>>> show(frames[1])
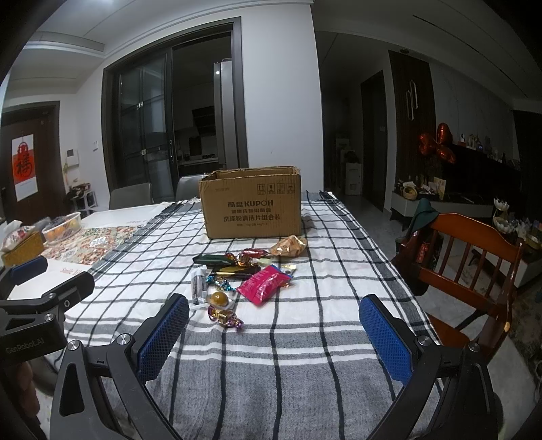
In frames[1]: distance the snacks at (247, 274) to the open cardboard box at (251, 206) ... 0.175 m
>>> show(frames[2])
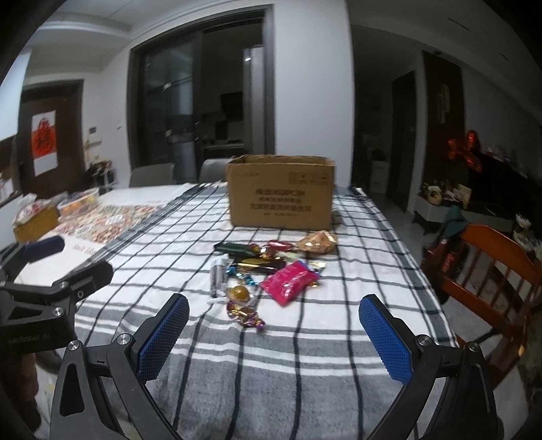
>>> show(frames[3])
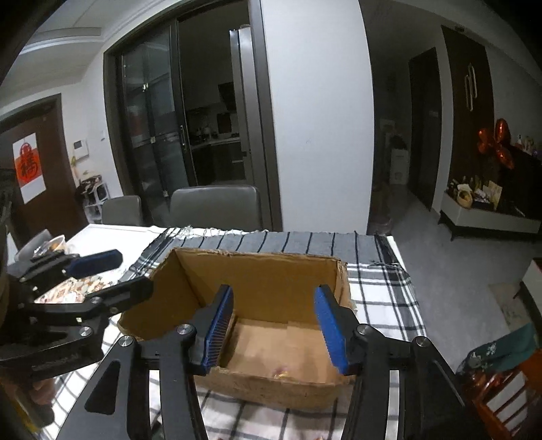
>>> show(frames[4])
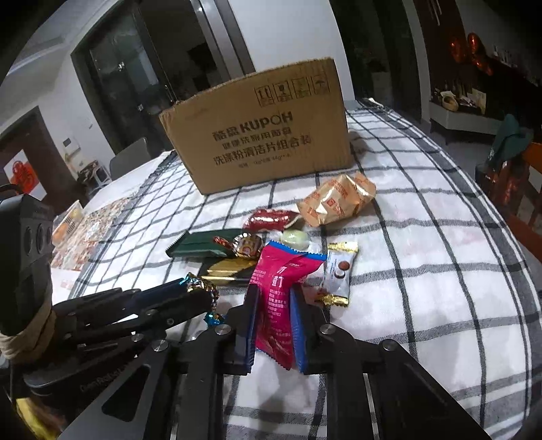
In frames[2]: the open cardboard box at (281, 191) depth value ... 0.431 m
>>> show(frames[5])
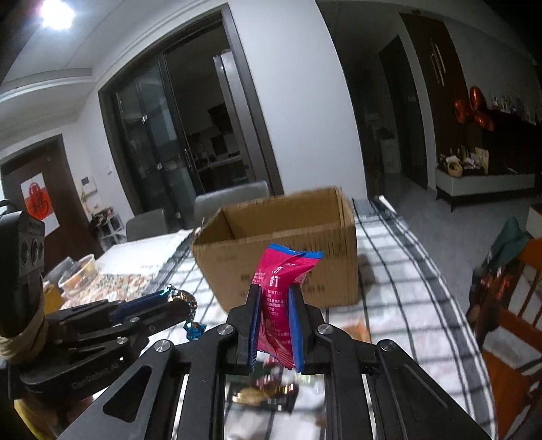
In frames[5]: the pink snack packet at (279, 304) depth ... 0.115 m
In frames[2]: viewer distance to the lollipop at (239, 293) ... 0.271 m
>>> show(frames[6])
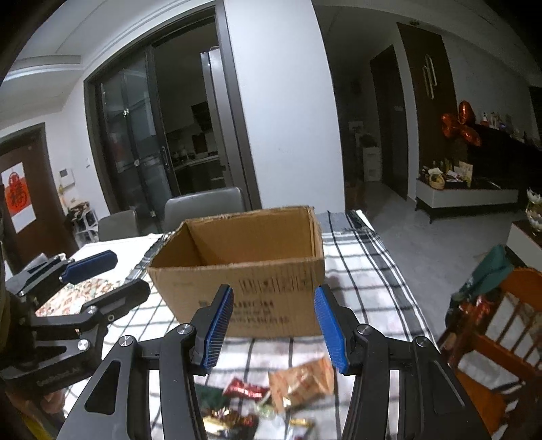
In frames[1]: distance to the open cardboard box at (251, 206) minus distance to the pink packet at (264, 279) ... 0.155 m
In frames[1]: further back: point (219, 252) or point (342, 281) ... point (219, 252)
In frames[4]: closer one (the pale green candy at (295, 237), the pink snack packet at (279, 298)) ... the pink snack packet
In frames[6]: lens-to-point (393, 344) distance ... 0.068 m
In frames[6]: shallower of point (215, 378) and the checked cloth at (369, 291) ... point (215, 378)
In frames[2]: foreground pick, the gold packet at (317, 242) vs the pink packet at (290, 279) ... the pink packet
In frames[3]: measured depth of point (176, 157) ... 1.480 m
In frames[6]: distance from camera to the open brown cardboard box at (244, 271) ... 0.219 m
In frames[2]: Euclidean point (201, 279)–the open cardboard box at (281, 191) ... 0.238 m
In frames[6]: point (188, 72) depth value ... 2.581 m
